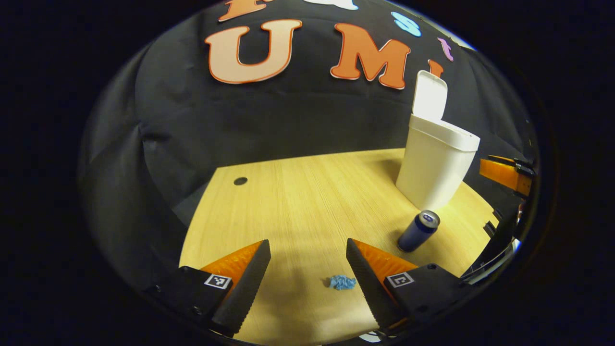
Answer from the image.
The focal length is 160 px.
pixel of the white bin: <435, 166>
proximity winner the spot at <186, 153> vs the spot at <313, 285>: the spot at <313, 285>
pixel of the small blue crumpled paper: <342, 282>
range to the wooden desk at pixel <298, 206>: 428 millimeters
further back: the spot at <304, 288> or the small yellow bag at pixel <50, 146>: not in view
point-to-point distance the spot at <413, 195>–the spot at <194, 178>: 829 millimeters
